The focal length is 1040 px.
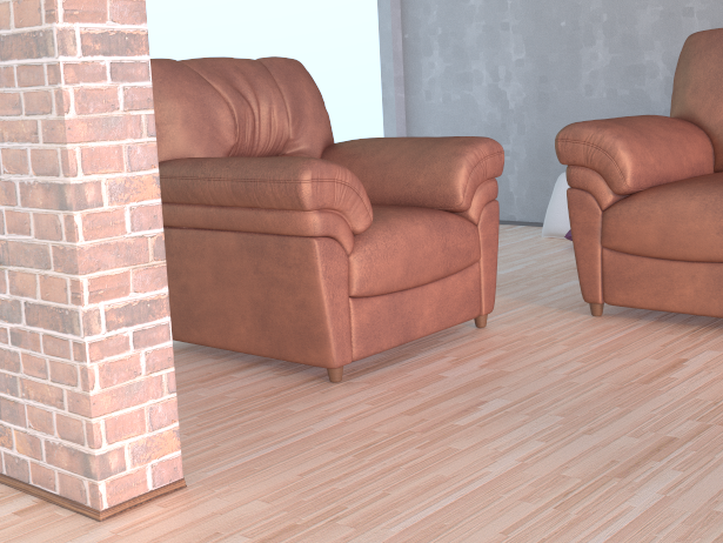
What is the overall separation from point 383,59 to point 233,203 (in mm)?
3329

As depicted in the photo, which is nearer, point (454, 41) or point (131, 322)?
point (131, 322)

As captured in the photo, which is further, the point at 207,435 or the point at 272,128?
the point at 272,128

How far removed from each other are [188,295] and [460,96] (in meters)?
3.04

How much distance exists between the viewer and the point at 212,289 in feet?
10.1

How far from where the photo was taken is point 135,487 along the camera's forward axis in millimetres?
2129

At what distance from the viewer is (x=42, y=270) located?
81.5 inches

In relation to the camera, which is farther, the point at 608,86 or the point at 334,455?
the point at 608,86

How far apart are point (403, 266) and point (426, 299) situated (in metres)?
0.18

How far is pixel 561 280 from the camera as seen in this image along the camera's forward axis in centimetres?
412

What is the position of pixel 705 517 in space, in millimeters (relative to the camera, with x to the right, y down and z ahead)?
(632, 452, 1900)

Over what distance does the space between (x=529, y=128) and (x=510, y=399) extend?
10.2 ft

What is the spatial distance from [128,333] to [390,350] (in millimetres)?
1252

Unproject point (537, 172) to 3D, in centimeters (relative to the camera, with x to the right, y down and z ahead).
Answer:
(95, -53, 555)

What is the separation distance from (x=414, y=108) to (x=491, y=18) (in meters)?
0.75

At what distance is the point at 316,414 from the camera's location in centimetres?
264

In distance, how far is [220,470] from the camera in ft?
7.54

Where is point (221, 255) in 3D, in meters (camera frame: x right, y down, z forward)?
(-0.40, -0.05, 3.01)

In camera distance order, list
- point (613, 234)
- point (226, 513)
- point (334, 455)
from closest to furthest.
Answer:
point (226, 513) → point (334, 455) → point (613, 234)

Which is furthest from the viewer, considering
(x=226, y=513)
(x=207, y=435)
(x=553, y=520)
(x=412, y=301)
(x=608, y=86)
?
(x=608, y=86)

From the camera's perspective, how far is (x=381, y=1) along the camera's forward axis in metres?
5.95

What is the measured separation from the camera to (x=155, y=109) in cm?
320

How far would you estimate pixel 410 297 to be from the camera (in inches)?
121
